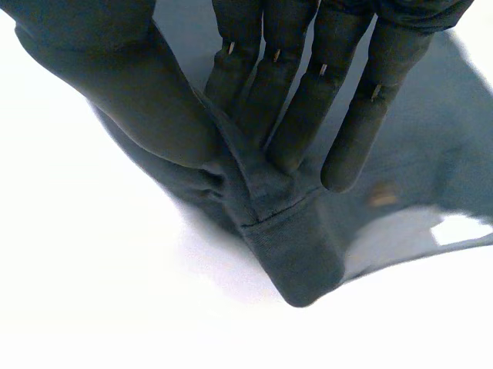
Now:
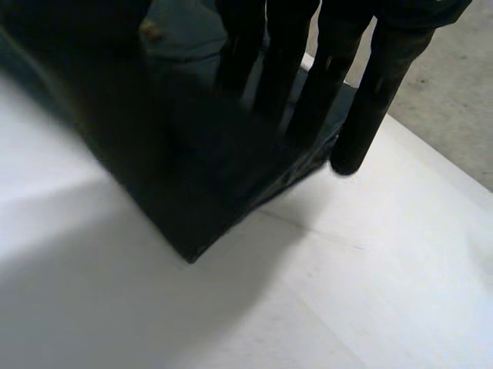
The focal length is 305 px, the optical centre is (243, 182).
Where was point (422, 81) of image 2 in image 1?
out of view
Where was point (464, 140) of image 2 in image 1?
out of view
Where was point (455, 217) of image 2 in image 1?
out of view
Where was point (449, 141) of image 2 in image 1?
out of view
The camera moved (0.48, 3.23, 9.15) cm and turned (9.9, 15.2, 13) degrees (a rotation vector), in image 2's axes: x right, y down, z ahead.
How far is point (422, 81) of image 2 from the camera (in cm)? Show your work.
In image 1: out of view, so can't triangulate
Depth ~ 54.1 cm
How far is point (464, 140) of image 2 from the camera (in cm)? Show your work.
In image 1: out of view, so can't triangulate
Depth ~ 53.1 cm
